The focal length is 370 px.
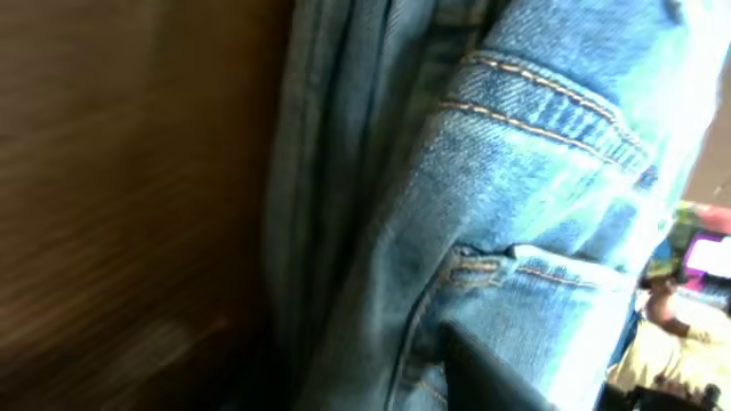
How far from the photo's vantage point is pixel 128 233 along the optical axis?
64 millimetres

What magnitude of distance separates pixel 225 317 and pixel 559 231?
8.9 centimetres

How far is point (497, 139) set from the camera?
8.4 cm

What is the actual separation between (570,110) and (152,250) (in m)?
0.096

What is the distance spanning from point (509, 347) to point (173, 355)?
0.270 ft

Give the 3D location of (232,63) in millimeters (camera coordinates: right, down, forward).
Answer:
(-25, -27, 70)

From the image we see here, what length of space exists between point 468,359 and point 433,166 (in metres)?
0.040

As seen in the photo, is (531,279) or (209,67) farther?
(531,279)

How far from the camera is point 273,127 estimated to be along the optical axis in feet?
0.266

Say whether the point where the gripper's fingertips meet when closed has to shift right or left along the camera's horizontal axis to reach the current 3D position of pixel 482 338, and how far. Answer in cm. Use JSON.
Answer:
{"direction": "right", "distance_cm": 3.1}

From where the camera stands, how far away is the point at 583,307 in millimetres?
107

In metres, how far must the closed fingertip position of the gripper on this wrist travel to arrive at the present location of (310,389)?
0.018

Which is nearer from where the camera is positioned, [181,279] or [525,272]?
[181,279]

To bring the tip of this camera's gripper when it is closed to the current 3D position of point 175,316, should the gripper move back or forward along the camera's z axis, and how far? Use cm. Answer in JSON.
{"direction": "back", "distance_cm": 2.0}

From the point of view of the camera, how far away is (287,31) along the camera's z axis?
78 millimetres

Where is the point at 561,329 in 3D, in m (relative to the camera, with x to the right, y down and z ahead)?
(0.056, 0.035, 0.105)

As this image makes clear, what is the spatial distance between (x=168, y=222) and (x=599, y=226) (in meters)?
0.116

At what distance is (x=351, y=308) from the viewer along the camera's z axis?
0.082 meters

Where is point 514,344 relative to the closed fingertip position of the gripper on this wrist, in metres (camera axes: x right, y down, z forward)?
(0.041, 0.003, 0.004)

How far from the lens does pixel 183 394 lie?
0.082 meters

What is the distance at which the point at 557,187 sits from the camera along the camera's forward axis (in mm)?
95

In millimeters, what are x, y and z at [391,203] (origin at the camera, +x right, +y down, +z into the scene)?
(5, -1, 81)

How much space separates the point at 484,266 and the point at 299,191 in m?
0.048

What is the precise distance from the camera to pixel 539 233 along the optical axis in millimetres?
99
